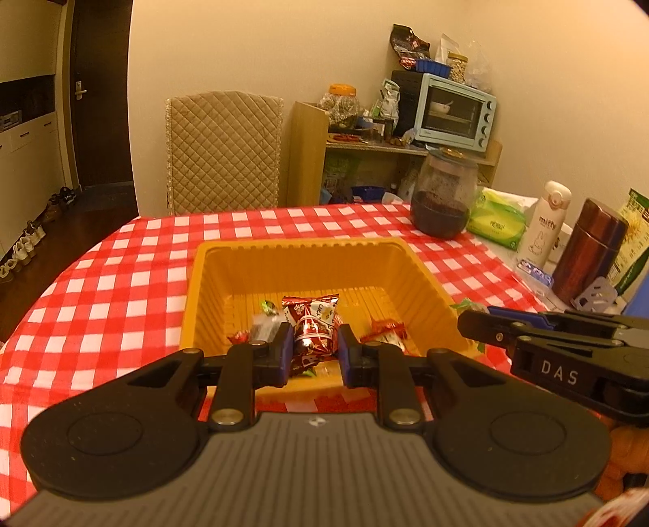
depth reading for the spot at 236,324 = 335 millimeters
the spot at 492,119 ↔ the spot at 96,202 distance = 3015 millimeters
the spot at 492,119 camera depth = 1153 millimeters
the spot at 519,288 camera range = 439 millimeters
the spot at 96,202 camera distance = 2180 millimeters
